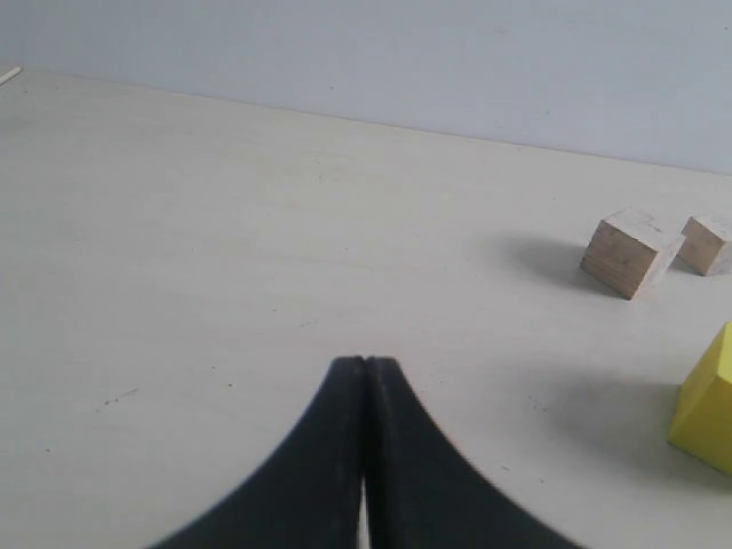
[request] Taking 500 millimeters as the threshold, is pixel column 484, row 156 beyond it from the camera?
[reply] yes
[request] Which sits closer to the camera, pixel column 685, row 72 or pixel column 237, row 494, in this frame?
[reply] pixel column 237, row 494
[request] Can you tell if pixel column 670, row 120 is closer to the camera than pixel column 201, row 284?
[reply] no
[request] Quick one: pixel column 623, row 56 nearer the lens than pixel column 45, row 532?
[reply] no
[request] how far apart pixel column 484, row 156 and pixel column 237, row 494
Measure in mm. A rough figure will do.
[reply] 606 millimeters
